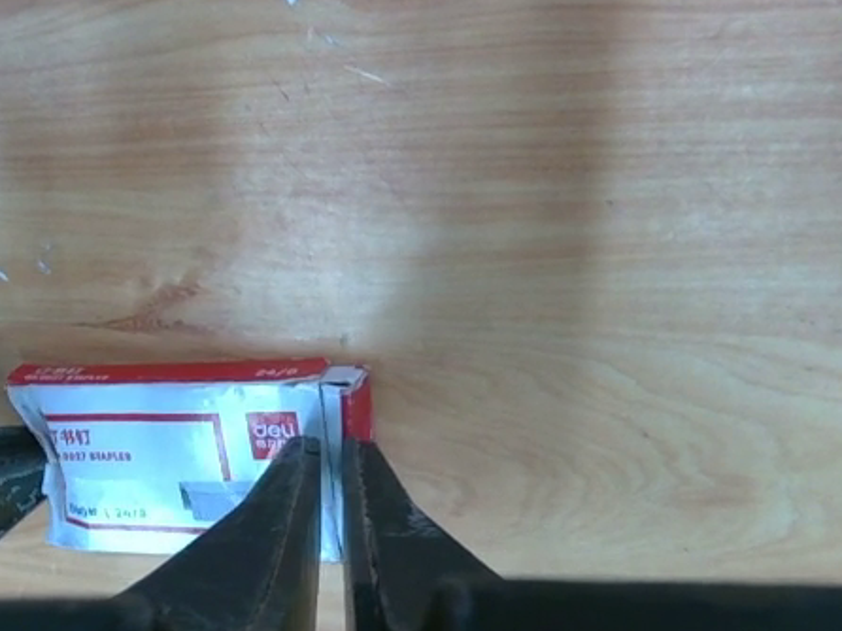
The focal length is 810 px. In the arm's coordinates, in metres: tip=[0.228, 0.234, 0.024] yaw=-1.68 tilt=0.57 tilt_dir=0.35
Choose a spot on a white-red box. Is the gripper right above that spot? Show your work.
White-red box: at (165, 435)
Where the gripper would land: (320, 431)
Offset right in the image ≈ -0.027 m
Offset up in the image ≈ 0.001 m
Image right, in the arm's axes = (cos(yaw), sin(yaw)) = (cos(-1.68), sin(-1.68)) = (-0.109, -0.994)
Image up, in the arm's axes = (-sin(yaw), cos(yaw)) = (0.994, -0.109)
Move = offset right × image right + offset up × image up = -0.027 × (-0.109, -0.994) + 0.001 × (0.994, -0.109) = (0.004, 0.027) m
New position = tip + move = (0.228, 0.234) + (0.004, 0.027) = (0.232, 0.261) m
Length of the move = √(0.004² + 0.027²) = 0.027 m
Lined up (within 0.02 m)? 0.027 ≥ 0.02, so no
